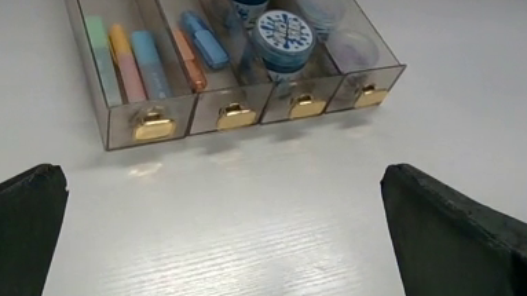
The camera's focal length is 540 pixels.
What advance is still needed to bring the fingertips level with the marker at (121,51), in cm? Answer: 31.3 cm
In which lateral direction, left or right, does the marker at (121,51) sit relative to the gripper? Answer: Left
